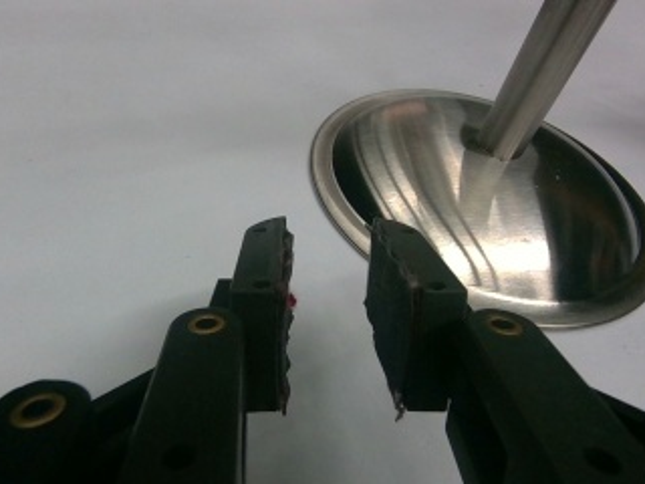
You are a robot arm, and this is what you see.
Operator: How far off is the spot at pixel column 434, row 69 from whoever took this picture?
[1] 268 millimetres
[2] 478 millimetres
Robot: 1
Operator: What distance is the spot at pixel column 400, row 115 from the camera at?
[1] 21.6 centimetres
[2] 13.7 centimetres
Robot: 1
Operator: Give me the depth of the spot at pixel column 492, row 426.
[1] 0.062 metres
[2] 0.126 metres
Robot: 1
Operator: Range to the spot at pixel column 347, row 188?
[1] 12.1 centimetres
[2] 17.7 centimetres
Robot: 2
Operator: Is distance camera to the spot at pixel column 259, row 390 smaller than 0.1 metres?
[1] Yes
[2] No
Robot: 1
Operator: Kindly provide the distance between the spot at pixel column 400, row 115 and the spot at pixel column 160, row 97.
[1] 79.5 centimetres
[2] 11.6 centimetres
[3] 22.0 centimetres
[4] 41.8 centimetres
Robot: 2
